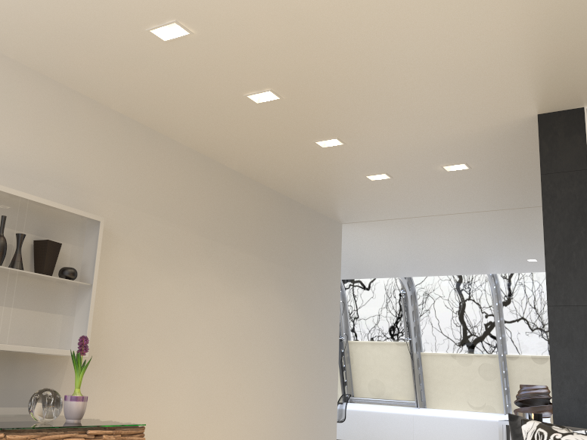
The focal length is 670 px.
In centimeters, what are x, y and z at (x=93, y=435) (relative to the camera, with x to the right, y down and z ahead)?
(-104, 112, 348)

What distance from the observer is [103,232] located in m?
4.68

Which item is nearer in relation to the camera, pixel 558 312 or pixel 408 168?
pixel 558 312

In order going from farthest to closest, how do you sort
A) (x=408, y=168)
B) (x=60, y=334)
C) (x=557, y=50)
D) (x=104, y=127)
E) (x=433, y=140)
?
(x=408, y=168)
(x=433, y=140)
(x=104, y=127)
(x=60, y=334)
(x=557, y=50)

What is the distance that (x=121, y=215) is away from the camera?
4.85 m

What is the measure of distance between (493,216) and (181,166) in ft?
11.9

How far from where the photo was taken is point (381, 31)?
3.65 meters

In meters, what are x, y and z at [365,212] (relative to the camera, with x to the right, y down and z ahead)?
(0.79, -0.09, 7.43)

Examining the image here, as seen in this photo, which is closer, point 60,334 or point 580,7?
point 580,7

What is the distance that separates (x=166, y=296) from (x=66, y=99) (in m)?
1.69

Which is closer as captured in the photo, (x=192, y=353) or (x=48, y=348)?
(x=48, y=348)

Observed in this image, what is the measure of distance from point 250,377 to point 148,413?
135cm

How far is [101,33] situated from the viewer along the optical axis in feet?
12.4

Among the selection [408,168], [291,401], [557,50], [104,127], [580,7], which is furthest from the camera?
[291,401]

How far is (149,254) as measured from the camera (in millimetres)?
5075

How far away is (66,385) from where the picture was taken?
4300mm

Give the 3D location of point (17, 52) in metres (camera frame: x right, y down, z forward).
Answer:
(-1.70, -1.03, 4.04)

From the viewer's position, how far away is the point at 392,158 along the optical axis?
5666 millimetres

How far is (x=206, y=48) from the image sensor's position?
154 inches

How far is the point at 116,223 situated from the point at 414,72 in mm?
2326

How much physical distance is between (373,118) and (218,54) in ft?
4.47

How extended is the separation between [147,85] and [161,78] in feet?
0.52

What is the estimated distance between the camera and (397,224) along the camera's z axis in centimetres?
795
